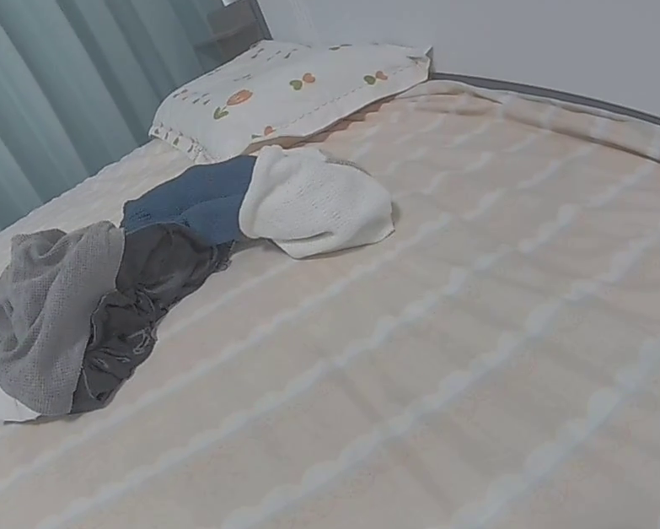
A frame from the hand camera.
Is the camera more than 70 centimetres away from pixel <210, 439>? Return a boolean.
false
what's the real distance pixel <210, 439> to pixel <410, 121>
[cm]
58.5
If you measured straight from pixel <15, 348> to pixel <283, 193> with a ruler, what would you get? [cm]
30.5
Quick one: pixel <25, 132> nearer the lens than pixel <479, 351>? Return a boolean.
false
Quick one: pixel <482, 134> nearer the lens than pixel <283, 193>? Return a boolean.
false
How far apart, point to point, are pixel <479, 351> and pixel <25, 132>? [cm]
152.5
